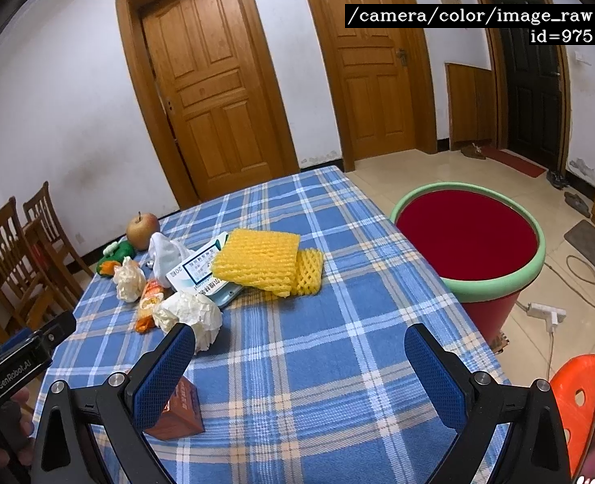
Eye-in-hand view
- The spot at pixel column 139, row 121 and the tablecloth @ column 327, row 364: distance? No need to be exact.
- about 1932 millimetres
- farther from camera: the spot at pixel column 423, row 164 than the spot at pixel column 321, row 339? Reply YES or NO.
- YES
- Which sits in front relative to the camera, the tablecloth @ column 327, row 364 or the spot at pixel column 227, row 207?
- the tablecloth @ column 327, row 364
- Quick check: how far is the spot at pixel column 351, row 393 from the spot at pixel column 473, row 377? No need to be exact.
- about 111 millimetres
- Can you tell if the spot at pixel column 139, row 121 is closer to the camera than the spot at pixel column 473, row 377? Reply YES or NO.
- NO
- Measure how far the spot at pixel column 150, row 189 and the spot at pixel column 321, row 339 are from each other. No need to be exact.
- about 1956 millimetres
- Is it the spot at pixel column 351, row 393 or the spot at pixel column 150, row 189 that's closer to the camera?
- the spot at pixel column 351, row 393
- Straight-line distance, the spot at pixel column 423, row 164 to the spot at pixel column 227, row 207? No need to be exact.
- about 1904 millimetres
